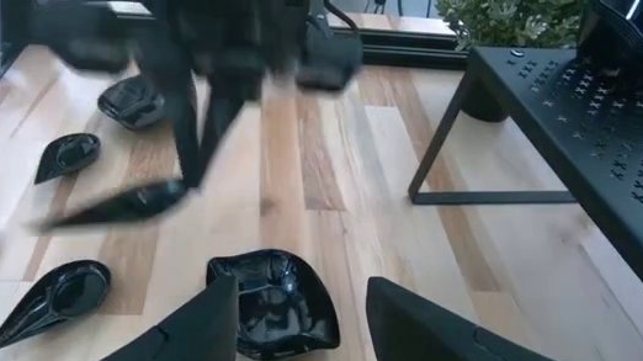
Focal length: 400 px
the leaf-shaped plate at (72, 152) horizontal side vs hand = Left
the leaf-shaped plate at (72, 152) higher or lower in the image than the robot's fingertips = Higher
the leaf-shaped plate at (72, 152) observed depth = 40.0 centimeters
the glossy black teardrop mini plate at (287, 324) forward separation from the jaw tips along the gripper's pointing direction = 14.1 centimeters
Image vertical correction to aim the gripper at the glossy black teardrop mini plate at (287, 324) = Down
